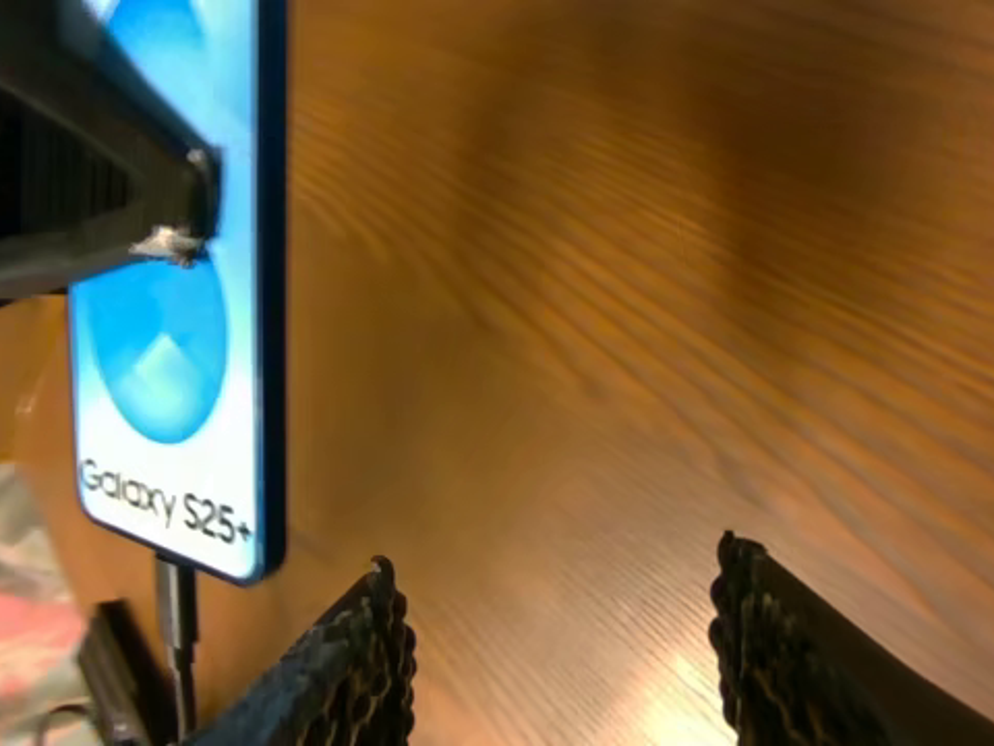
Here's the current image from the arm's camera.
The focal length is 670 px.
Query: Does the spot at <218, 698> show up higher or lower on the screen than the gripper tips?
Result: The spot at <218, 698> is lower in the image.
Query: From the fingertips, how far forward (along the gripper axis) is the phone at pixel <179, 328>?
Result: Around 2.5 in forward.
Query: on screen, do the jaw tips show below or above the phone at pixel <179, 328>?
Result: The jaw tips appear below the phone at pixel <179, 328> in the frame.
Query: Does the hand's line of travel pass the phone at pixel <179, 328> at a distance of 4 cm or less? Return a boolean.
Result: False
